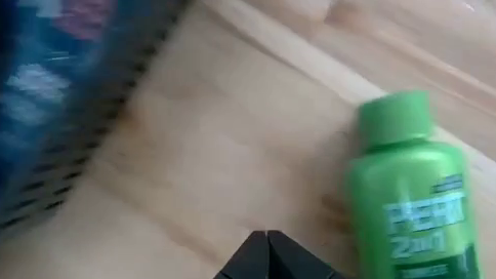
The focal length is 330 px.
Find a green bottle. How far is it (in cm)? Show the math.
Location: (413, 205)
Edges: (352, 217), (471, 196)
Span in the image = √((471 − 352)² + (217 − 196)²) = 121 px
Physical span ≈ 3.8 cm
Distance from the camera = focal length × physical span / span in the image = 330 × 3.8 / 121 = 10.4 cm
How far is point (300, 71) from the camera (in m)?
0.131
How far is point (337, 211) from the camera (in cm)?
13.2
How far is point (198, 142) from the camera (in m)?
0.136
